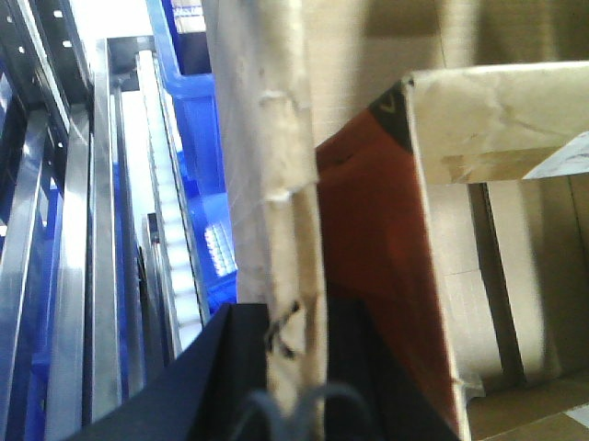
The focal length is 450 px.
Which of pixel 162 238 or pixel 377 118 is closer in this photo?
pixel 377 118

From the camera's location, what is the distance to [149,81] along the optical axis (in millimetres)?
747

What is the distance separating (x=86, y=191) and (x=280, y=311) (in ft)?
1.719

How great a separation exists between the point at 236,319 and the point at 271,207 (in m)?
0.031

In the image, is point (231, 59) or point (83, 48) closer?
point (231, 59)

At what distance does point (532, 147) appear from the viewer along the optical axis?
0.163 m

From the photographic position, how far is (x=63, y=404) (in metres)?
0.382

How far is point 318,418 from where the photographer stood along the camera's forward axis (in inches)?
2.93

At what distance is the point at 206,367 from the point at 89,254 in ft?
1.473

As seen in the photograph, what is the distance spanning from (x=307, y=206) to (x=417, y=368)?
6.0 centimetres

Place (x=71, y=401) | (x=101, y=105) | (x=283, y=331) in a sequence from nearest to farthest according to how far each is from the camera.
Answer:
(x=283, y=331)
(x=71, y=401)
(x=101, y=105)

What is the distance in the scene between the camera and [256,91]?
8.7cm

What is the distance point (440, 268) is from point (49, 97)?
0.604m

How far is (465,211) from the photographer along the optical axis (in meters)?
0.291

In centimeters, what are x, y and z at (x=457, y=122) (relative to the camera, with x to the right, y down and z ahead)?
(5.0, -2.3, 13.2)

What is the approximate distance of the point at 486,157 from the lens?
171 millimetres

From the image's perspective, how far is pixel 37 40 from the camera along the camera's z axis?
618mm

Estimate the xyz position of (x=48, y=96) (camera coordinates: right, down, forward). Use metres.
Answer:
(-0.339, -0.151, 0.659)

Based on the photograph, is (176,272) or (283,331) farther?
(176,272)

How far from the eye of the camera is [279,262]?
0.083 metres

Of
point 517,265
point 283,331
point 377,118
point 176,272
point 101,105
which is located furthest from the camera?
point 101,105

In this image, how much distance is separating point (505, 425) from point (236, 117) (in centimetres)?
24.5

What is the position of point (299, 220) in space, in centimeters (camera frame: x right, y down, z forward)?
(0.3, 0.4, 8.3)
